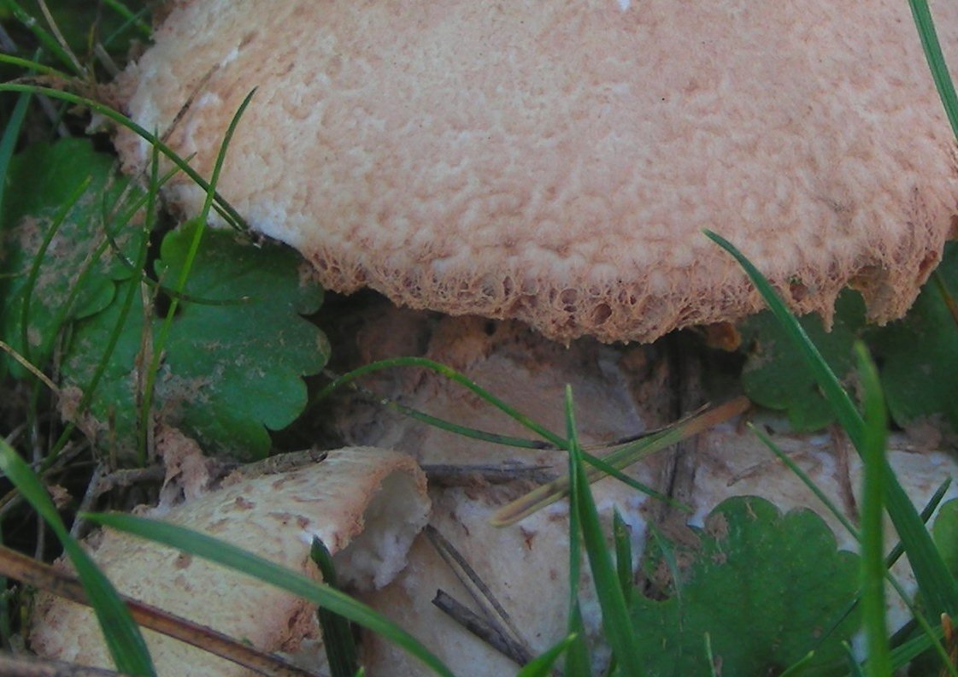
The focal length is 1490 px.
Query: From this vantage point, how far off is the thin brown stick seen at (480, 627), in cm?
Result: 22.1 centimeters
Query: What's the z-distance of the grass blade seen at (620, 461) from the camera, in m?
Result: 0.229 meters
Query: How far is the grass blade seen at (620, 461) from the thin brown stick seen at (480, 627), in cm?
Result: 3.3 centimeters
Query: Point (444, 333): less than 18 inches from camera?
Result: yes
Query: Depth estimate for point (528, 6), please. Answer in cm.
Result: 21.5 centimeters
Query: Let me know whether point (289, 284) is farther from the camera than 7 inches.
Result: yes
